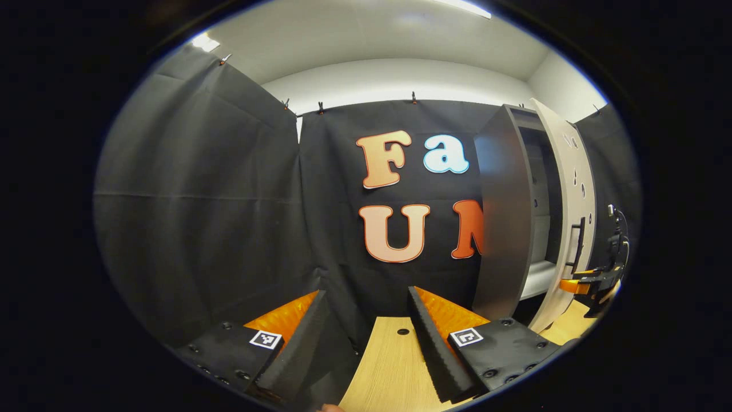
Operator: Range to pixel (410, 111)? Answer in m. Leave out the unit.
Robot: 0.903
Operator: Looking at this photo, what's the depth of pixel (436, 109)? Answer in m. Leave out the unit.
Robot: 0.871
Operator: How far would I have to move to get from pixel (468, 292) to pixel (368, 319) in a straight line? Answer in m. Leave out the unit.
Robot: 0.596
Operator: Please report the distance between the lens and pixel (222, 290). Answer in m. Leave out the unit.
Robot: 0.362
